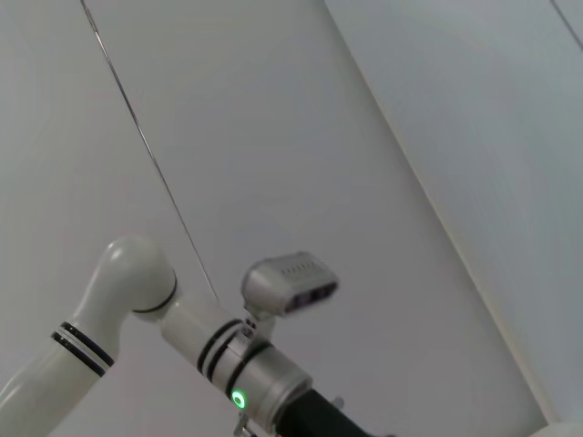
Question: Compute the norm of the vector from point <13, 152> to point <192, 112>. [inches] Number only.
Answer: 11

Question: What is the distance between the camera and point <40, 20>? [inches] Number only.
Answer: 34

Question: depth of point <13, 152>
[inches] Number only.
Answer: 32

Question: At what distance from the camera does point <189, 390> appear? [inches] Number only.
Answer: 31

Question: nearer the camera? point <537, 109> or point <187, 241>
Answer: point <537, 109>

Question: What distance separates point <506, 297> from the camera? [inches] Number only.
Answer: 33

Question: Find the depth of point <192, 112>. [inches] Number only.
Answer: 34

